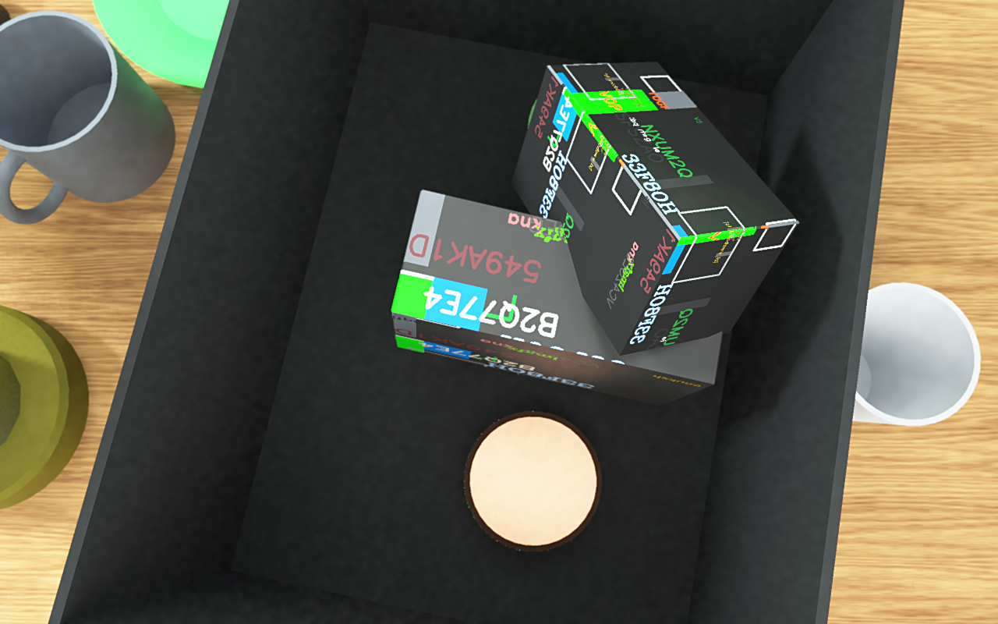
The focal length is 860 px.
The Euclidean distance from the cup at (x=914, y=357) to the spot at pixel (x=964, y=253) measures 11.9 cm.
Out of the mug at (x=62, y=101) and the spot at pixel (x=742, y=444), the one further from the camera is the mug at (x=62, y=101).
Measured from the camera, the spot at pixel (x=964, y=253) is 59.4 cm away.
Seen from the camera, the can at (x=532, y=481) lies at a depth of 52.9 cm.
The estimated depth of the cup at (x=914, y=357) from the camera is 52.4 cm.
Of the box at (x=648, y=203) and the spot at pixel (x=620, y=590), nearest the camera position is the box at (x=648, y=203).
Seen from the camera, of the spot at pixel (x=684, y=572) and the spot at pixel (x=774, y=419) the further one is the spot at pixel (x=684, y=572).
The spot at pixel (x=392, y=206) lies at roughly 60.0 cm from the camera.
